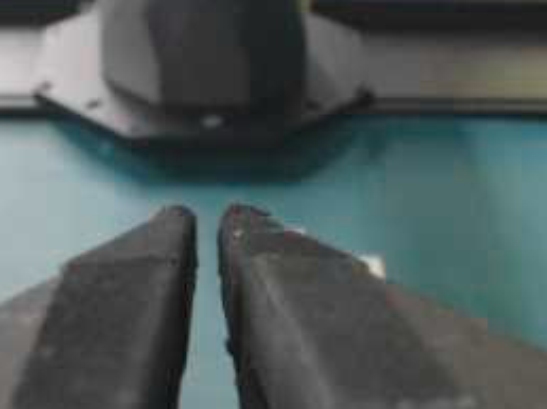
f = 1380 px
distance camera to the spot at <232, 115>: 77.4 centimeters
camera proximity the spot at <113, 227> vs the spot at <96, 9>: The spot at <113, 227>
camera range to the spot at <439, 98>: 83.6 centimeters
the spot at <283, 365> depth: 11.6 centimeters
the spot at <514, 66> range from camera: 88.6 centimeters
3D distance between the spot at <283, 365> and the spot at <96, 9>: 76.9 centimeters
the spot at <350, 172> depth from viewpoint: 76.3 centimeters
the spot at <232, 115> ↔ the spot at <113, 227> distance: 10.6 centimeters
